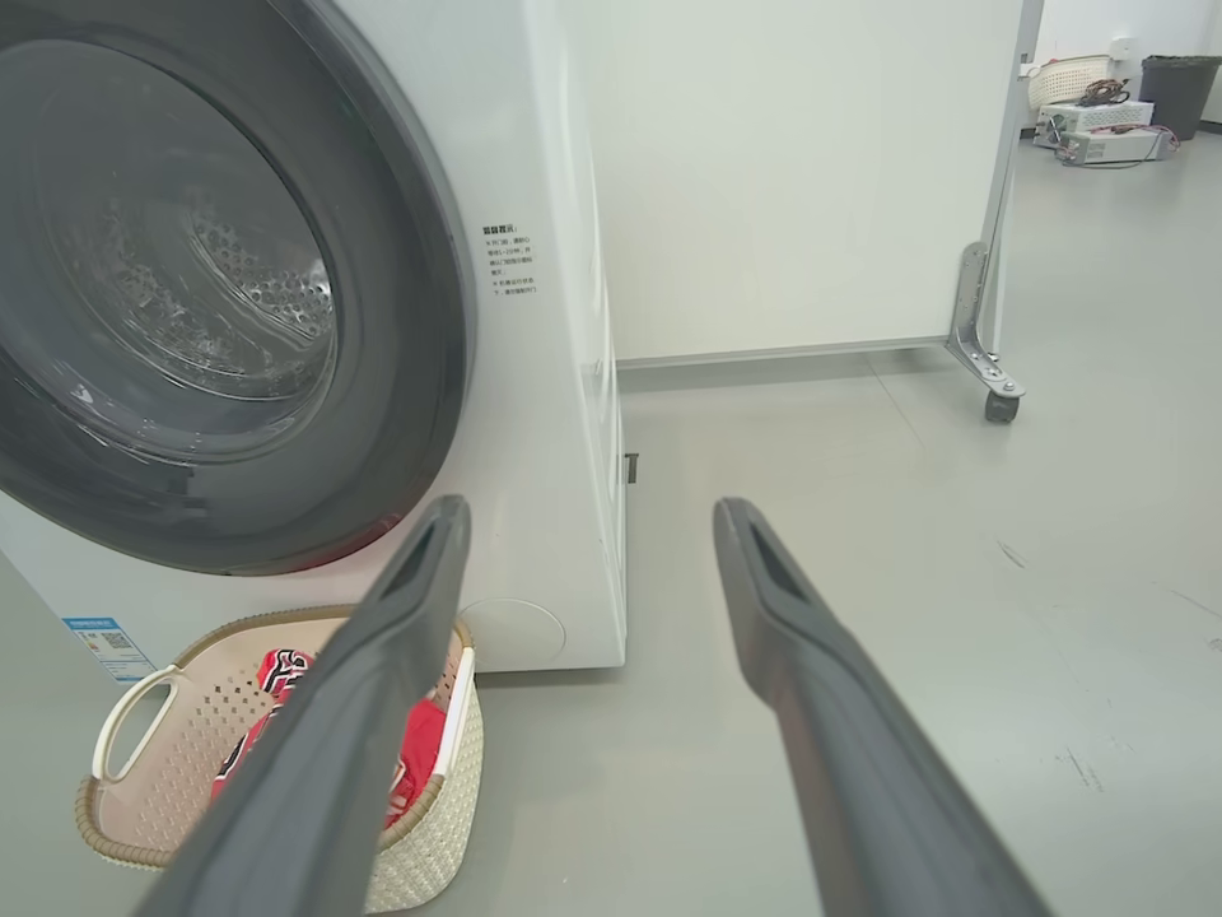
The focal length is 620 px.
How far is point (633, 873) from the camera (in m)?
0.476
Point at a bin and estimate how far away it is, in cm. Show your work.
Location: (1179, 77)
Opposite edges: (1142, 75), (1205, 101)
Apparent span = √((1205 − 1142)² + (101 − 75)²) = 68 px
Real span ≈ 21.8 cm
Depth = focal length × real span / apparent span = 620 × 21.8 / 68 = 198.8 cm
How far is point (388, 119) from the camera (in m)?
0.325
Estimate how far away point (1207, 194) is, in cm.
156.1
